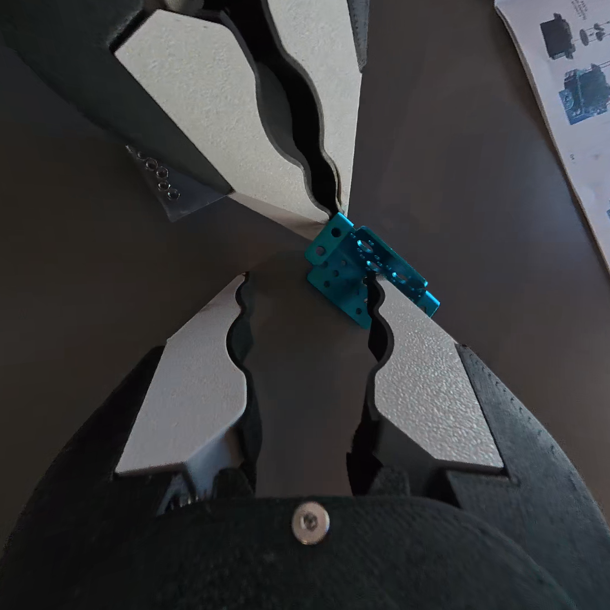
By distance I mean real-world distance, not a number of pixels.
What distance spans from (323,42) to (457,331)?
150mm

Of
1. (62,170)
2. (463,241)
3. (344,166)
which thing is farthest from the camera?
(463,241)

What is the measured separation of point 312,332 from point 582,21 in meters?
0.273

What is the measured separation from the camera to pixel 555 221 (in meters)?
0.193

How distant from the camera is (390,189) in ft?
0.568

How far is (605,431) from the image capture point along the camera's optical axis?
0.193 m

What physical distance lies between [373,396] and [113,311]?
0.125 meters

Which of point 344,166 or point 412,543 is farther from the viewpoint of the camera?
point 344,166

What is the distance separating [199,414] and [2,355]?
0.119m

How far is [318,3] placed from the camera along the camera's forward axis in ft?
0.274

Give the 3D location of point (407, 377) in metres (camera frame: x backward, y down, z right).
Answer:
(-0.080, 0.019, 0.027)

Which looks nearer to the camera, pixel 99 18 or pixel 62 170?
pixel 99 18

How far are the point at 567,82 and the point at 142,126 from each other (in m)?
0.262

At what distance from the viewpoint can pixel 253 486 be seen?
15.2 centimetres

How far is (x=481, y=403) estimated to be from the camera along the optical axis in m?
0.073

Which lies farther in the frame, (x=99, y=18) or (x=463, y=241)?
(x=463, y=241)

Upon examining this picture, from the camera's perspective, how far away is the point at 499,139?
0.617 feet

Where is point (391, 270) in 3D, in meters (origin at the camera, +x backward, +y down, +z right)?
(-0.138, -0.015, 0.038)

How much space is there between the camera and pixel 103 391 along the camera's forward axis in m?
0.143

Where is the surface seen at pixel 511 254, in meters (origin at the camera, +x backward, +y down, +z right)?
(-0.186, -0.031, 0.125)

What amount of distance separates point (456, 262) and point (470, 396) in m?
0.123

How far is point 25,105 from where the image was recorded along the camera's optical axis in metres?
0.142

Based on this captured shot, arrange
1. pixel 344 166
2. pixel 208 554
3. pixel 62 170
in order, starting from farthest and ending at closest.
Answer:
pixel 62 170
pixel 344 166
pixel 208 554
